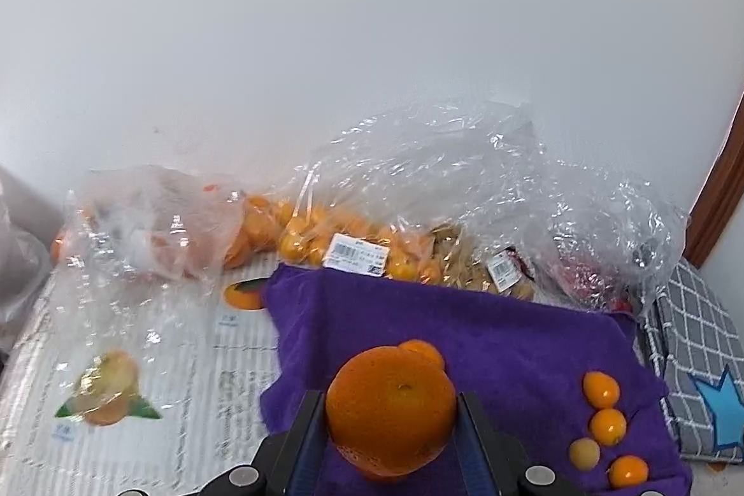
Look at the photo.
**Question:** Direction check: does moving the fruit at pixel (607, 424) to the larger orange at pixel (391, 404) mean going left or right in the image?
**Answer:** left

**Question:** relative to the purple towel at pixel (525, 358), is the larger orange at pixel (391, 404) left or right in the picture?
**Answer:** left

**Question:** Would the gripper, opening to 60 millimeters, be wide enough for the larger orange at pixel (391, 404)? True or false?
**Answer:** true

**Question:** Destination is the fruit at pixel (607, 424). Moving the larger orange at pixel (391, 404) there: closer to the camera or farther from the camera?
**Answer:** farther

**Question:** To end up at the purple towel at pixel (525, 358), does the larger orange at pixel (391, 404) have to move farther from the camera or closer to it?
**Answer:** farther

